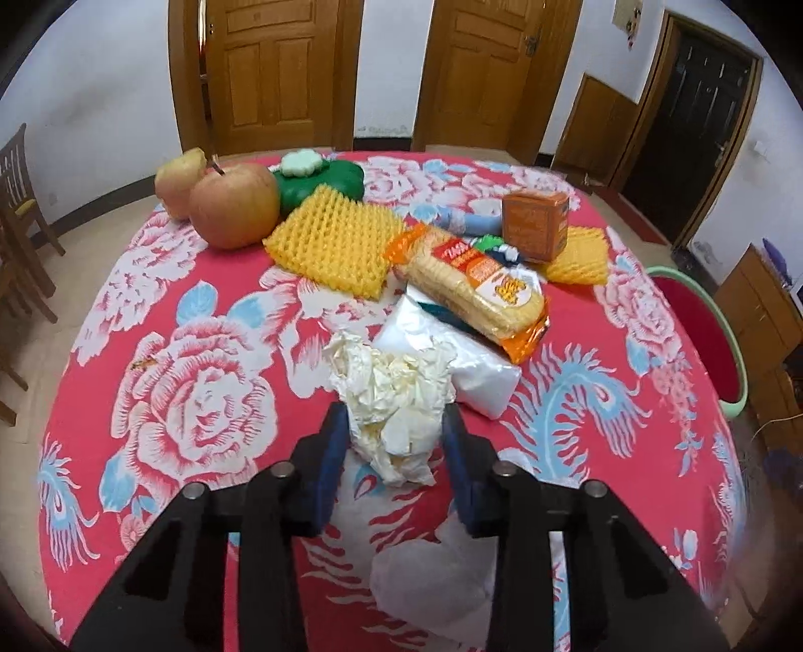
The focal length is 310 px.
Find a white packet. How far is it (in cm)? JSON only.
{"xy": [486, 379], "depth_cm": 13.4}
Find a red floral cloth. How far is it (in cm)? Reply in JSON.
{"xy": [196, 374], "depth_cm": 14.5}
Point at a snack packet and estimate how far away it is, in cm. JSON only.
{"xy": [497, 302], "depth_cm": 14.2}
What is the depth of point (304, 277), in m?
0.198
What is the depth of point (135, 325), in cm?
15.8
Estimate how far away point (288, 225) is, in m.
0.193
